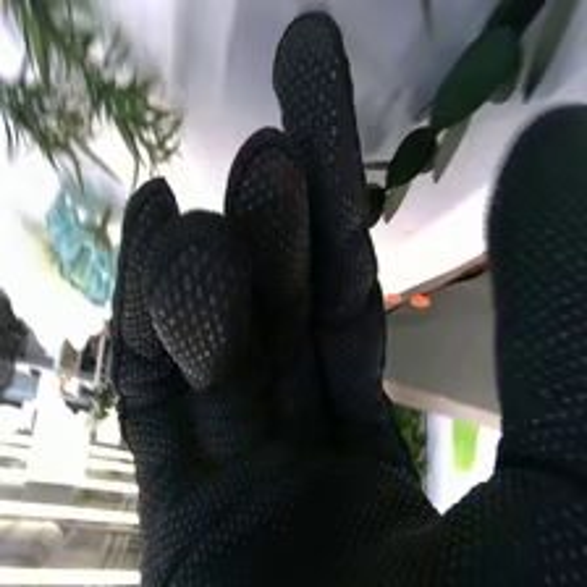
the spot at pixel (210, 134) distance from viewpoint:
11.9 centimetres
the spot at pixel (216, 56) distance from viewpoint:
9.6 centimetres
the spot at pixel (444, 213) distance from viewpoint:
14.0 centimetres
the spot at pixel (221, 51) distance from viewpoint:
9.5 centimetres
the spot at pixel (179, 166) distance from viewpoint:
13.5 centimetres
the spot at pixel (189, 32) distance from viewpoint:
9.2 centimetres
